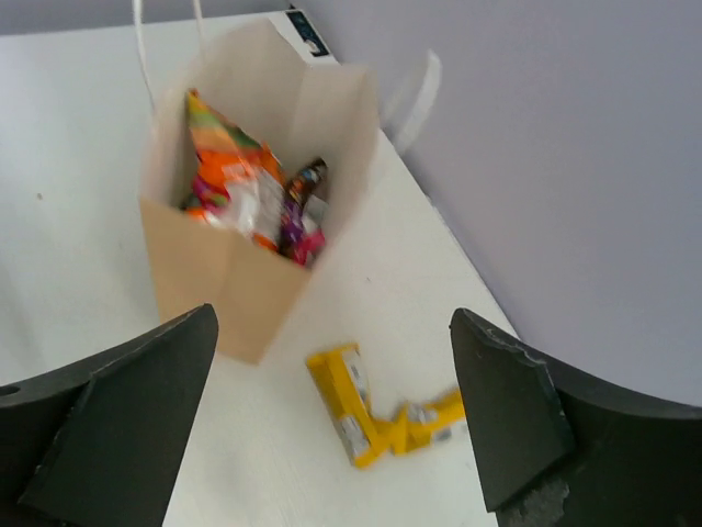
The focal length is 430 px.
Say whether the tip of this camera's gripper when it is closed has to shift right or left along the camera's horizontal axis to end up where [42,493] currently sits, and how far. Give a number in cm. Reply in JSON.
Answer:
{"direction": "left", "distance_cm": 4.3}

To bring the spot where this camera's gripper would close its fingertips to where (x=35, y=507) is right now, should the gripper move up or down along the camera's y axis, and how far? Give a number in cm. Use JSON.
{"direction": "down", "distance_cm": 2.2}

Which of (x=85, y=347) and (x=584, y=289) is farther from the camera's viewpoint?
(x=584, y=289)

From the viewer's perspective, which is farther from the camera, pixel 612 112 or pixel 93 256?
pixel 93 256

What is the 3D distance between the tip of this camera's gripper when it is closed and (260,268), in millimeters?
152

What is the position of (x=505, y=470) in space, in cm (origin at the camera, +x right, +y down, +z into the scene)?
(3.6, 4.7, 9.9)

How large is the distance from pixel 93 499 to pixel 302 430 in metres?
0.43

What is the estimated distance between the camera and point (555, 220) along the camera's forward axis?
53.0cm

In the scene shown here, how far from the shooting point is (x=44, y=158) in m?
0.52

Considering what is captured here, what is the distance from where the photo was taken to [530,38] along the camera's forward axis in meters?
0.48

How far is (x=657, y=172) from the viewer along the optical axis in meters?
0.42

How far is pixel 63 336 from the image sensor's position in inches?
17.52

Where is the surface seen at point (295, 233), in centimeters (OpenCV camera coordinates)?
(-5.3, -3.5, 41.1)

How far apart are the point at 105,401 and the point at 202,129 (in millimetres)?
289

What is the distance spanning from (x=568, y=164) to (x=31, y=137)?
2.115ft

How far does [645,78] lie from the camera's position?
402mm

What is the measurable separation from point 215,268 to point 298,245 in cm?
11.3

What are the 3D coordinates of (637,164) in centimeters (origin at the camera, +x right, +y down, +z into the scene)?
(29.1, -10.8, 43.2)

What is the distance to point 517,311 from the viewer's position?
62.9cm

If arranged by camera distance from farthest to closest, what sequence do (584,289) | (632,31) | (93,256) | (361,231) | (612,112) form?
(361,231) > (584,289) > (93,256) > (612,112) > (632,31)

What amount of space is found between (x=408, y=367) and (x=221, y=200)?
334 millimetres

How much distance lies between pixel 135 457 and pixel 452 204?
0.62 m

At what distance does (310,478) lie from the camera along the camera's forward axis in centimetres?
46.6

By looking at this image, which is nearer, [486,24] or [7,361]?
[7,361]

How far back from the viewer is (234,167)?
33.9cm

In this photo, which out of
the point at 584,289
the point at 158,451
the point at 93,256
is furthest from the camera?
the point at 584,289

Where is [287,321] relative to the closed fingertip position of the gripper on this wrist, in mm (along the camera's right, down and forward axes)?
(-72, 46, 381)
